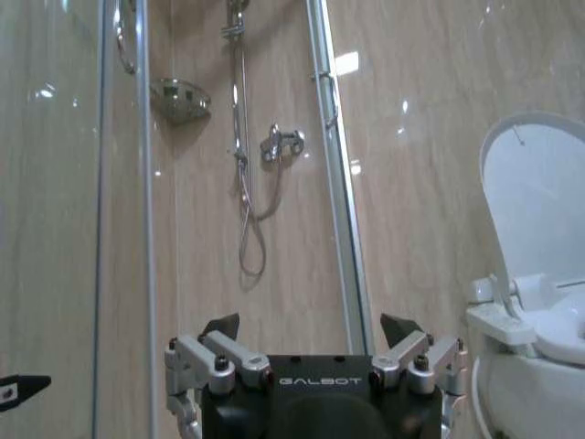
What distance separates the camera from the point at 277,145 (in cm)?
136.9

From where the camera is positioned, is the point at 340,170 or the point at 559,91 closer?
the point at 340,170

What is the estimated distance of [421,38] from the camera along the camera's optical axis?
1382 millimetres

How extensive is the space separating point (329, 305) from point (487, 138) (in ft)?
2.41

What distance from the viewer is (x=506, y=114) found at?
1.25m

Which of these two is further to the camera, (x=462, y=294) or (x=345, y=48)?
(x=345, y=48)

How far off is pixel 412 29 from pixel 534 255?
927mm

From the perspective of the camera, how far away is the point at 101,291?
54.0cm

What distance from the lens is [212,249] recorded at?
1.39 meters

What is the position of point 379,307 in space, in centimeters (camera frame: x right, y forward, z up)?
(34.8, 120.9, -27.2)

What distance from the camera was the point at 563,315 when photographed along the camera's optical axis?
30.72 inches

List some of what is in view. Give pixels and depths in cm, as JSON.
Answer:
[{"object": "small corner shelf", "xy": [180, 96], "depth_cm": 146.0}]

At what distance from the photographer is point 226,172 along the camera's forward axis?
144.9 centimetres

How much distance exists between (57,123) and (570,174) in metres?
1.58

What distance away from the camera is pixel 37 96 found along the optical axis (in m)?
0.84

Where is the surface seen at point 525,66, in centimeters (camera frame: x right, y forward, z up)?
(99.0, 127.4, 48.6)

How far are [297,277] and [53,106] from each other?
0.95 m

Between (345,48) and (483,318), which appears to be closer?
(483,318)
